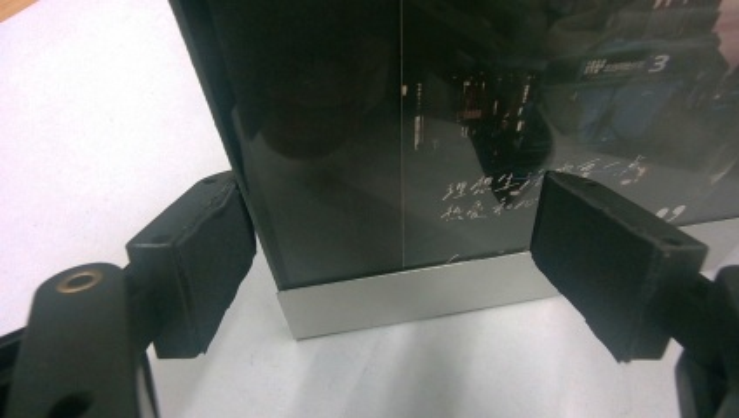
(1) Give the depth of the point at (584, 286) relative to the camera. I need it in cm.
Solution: 8.1 centimetres
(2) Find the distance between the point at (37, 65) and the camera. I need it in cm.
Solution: 22.3 centimetres
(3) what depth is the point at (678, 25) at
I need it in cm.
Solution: 7.4 centimetres
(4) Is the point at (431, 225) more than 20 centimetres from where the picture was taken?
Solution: no
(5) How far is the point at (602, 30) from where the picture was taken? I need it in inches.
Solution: 2.8 inches
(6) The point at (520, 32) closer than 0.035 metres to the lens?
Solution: no
